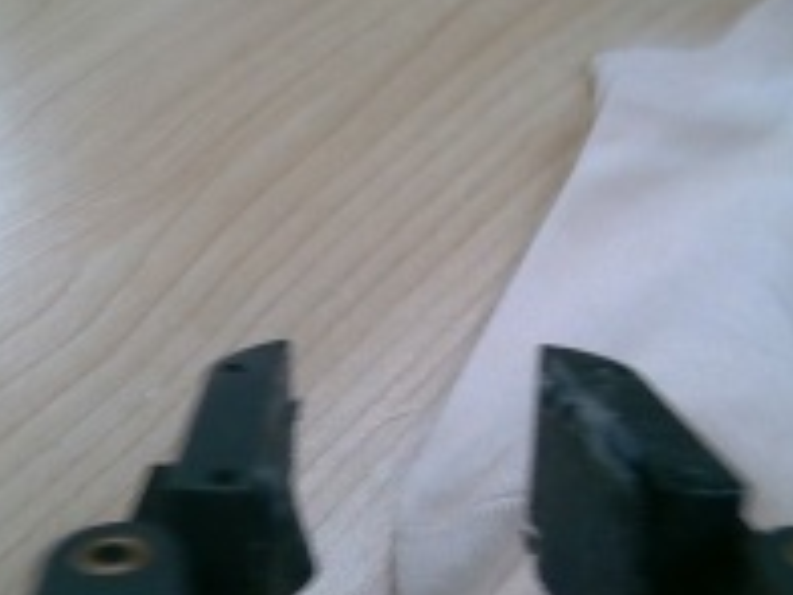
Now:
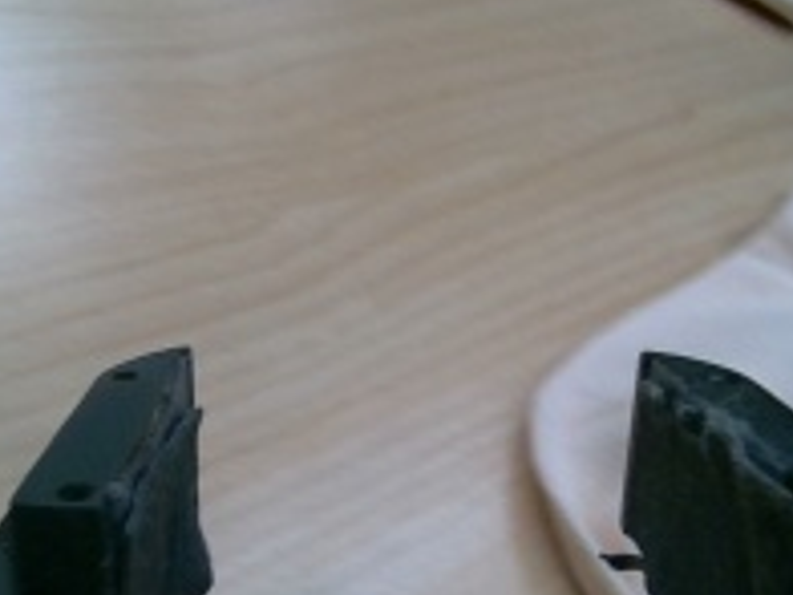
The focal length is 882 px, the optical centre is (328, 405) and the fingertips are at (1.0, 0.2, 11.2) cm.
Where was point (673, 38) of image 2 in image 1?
out of view
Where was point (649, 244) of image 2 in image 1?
[497, 140]
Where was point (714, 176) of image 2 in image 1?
[558, 27]
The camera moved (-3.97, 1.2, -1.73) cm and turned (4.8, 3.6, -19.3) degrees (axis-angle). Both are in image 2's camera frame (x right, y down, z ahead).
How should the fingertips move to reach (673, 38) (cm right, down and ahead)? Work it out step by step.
In image 1: out of view, so can't triangulate
Depth ≈ 30.4 cm
Right of the camera ≈ 12.0 cm
Down from the camera ≈ -12.8 cm
Offset = (right, down, depth) - fingertips = (12.0, -12.8, 30.4) - (1.0, 0.2, 11.2) = (11.0, -13.0, 19.2) cm
If I closed now, would that point be between the fingertips? no
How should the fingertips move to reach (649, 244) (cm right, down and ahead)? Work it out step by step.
In image 1: (497, 140)
Lens distortion: small
With the camera's turn undone = (497, 140) rotated by (-4.8, -3.6, 19.3) degrees = (502, 279)
Shift in x = 502 - 649 = -147 px
Pixels from centre = 502 - 328 = 174 px
Depth = (focal length · move right - pixels from centre · move ahead) / shift = (882 · (-3.97) - 174 · (-1.73)) / (-147) = (-3501.54 - (-301.02)) / (-147) = -3200.52 / (-147) = 21.8 cm
Right of the camera = (x - centre x) · depth / focal length = (649 - 328) · 21.8 / 882 = 7.9 cm
Down from the camera = (y - centre y) · depth / focal length = (244 - 405) · 21.8 / 882 = -4.0 cm
Offset = (right, down, depth) - fingertips = (7.9, -4.0, 21.8) - (1.0, 0.2, 11.2) = (6.9, -4.2, 10.6) cm
If I closed now, would that point be between the fingertips? no
